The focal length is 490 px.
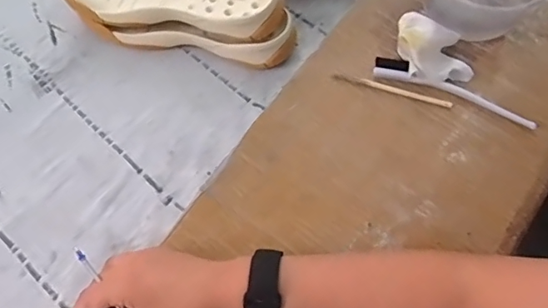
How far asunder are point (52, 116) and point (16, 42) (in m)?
0.115

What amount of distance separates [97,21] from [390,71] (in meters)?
0.329

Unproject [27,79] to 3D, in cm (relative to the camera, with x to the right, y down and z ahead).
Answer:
(-27.4, -8.4, 56.4)

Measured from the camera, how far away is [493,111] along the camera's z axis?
18.88 inches

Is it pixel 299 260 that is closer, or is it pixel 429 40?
pixel 299 260

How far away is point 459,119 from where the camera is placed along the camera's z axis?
47.6cm

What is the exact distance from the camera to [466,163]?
452mm

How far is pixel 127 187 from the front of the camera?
1.648ft

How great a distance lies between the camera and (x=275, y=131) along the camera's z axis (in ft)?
1.571

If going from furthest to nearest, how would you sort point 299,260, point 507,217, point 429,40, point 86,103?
point 86,103 → point 429,40 → point 507,217 → point 299,260

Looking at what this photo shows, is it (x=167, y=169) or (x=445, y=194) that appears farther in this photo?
(x=167, y=169)

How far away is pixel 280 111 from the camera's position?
0.486m

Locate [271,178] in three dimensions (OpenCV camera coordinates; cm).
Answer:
(-0.2, 2.3, 46.5)

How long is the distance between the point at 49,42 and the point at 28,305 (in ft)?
0.966

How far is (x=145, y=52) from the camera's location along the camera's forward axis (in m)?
0.573

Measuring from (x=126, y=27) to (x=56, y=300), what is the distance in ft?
0.957

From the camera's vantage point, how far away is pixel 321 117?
0.483 metres

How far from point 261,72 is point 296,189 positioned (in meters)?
0.160

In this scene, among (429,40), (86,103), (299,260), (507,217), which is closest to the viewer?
(299,260)

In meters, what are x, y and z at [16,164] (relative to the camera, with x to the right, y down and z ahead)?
(-0.264, 0.010, 0.524)

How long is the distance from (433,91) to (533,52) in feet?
0.422

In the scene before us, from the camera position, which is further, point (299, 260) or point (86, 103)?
point (86, 103)

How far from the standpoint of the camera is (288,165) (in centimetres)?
46.8
